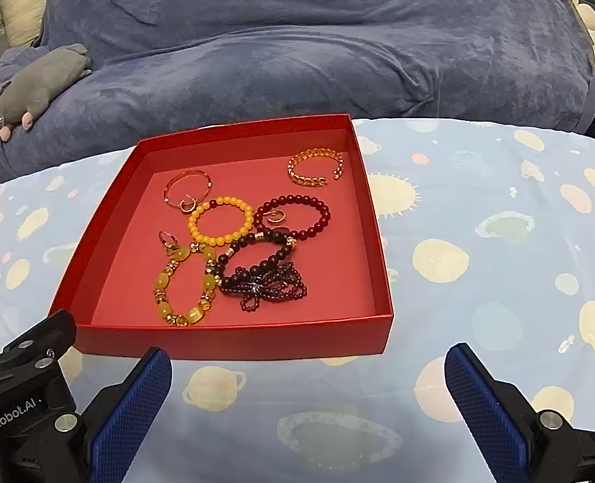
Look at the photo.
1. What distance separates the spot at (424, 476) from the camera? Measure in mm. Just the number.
151
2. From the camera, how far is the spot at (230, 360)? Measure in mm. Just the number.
215
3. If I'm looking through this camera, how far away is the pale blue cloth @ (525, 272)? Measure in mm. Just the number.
235
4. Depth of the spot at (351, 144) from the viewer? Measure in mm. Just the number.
335
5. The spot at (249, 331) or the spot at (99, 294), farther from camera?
spot at (99, 294)
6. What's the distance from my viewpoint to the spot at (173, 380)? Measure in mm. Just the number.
210
